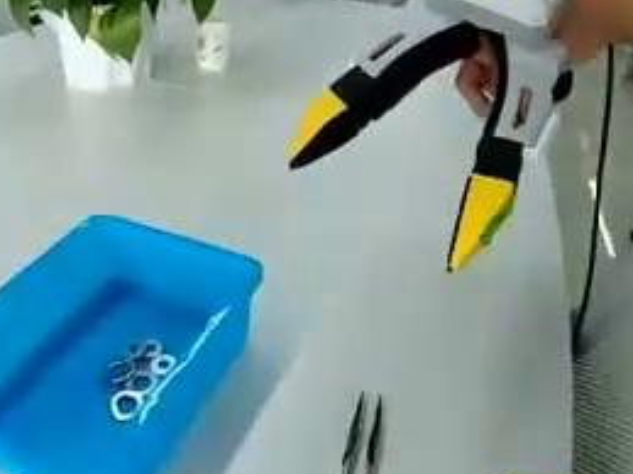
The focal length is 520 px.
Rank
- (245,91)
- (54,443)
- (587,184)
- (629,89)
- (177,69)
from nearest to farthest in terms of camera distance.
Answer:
(54,443), (245,91), (177,69), (587,184), (629,89)

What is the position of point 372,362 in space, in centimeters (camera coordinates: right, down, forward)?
(3.5, 7.6, 30.6)

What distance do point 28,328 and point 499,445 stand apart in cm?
27.8

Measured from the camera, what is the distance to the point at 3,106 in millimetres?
618

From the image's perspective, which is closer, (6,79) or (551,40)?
(551,40)

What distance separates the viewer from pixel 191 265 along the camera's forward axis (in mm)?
302

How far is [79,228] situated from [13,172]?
23.6 cm

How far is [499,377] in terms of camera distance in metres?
0.30

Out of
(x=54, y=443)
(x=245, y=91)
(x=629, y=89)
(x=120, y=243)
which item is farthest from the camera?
(x=629, y=89)

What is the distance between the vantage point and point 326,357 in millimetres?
305

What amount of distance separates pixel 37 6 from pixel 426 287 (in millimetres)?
582

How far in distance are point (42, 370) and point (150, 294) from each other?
8.9 centimetres

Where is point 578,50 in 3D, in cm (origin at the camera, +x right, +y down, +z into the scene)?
(16.3, -11.4, 27.4)

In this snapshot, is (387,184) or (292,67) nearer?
(387,184)

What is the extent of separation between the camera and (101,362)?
27.6 centimetres

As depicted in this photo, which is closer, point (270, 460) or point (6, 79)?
point (270, 460)

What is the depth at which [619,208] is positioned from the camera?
7.556ft

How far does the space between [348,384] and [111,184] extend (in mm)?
297

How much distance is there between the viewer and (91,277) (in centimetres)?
31.0

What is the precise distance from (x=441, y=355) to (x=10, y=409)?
25.9cm

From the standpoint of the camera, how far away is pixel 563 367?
315mm

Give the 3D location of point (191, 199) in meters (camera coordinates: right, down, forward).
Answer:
(-0.108, -0.034, 0.441)

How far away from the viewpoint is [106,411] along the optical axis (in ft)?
0.82
